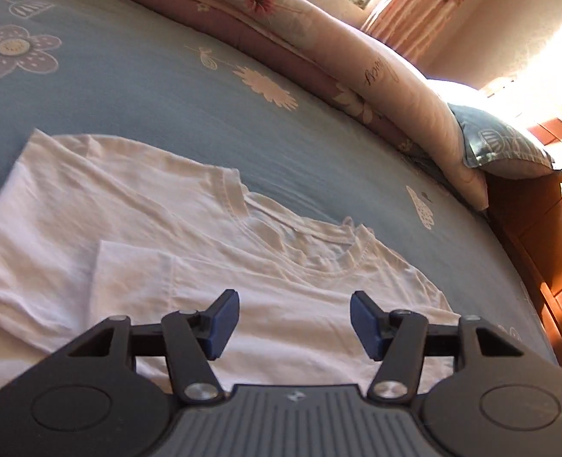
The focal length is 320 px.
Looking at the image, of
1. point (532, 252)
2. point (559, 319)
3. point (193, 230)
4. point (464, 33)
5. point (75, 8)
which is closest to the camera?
point (193, 230)

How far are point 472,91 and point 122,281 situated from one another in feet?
4.415

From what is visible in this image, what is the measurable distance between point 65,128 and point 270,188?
0.225 metres

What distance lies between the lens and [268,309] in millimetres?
229

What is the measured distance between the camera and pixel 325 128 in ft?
1.999

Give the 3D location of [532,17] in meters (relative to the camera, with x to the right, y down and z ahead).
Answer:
(1.512, -1.276, 1.159)

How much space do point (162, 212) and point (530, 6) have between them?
93.32 inches

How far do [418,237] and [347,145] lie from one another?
234 millimetres

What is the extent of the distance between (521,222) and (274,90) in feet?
2.924

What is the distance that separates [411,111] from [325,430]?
2.792 feet

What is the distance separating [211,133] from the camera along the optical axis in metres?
0.360

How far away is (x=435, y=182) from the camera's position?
2.850ft

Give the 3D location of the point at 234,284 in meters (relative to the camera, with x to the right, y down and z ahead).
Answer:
(-0.034, 0.041, 0.230)

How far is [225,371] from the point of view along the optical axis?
18.0 cm

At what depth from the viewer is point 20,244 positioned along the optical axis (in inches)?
5.68

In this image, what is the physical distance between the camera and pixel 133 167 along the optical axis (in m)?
0.248

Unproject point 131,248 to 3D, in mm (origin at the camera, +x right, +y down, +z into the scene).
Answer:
(-98, 14, 196)

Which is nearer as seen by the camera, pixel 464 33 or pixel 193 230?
pixel 193 230

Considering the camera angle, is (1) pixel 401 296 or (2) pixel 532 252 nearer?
(1) pixel 401 296

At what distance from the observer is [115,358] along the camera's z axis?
0.067 meters

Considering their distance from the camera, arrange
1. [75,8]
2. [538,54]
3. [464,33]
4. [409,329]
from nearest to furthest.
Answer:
[409,329] → [75,8] → [538,54] → [464,33]

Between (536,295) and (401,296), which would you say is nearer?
(401,296)

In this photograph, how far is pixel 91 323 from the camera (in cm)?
14.3
